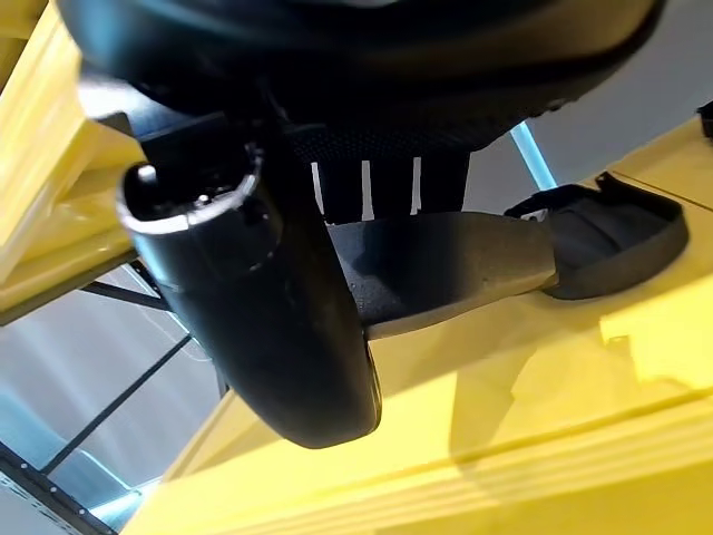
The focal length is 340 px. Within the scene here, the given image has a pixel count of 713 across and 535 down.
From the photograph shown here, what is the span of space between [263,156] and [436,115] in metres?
0.032

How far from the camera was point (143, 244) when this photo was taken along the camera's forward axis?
0.168ft

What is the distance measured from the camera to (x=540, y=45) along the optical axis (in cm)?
5.0

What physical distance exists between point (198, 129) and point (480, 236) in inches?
3.51

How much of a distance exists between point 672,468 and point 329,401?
0.593 ft

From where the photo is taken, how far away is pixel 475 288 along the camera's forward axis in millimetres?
96

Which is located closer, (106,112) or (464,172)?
(106,112)

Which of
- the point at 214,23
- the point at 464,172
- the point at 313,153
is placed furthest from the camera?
the point at 464,172

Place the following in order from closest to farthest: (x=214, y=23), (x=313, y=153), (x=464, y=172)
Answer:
(x=214, y=23) < (x=313, y=153) < (x=464, y=172)

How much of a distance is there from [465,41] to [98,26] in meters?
0.049

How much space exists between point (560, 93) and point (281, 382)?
0.073 meters

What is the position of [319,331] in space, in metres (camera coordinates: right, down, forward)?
(-0.007, 0.010, 0.063)

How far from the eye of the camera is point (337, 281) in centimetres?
6.7

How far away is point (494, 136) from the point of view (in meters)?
0.072

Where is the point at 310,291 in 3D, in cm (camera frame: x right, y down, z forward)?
(-0.8, 0.3, 6.0)

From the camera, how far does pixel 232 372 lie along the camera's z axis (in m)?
0.064

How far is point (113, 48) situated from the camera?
44 millimetres

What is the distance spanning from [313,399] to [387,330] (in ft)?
0.078

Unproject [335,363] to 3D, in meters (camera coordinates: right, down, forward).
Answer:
(-0.004, 0.017, 0.067)

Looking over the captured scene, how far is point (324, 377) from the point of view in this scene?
6.7 centimetres

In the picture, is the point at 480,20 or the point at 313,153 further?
the point at 313,153

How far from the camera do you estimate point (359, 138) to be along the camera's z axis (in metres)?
0.066

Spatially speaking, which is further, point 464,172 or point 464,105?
point 464,172
